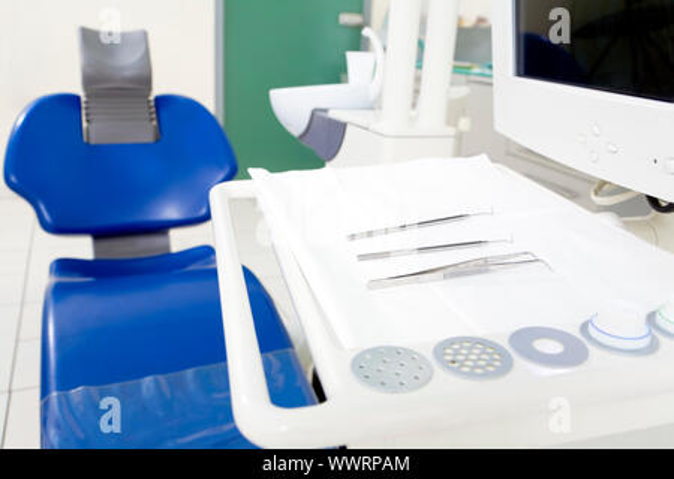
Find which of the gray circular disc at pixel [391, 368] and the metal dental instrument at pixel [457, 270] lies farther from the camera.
The metal dental instrument.
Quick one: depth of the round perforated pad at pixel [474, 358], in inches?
24.5 inches.
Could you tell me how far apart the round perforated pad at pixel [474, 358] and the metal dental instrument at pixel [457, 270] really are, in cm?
15.6 centimeters.
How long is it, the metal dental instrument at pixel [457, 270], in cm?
16.7 centimeters.
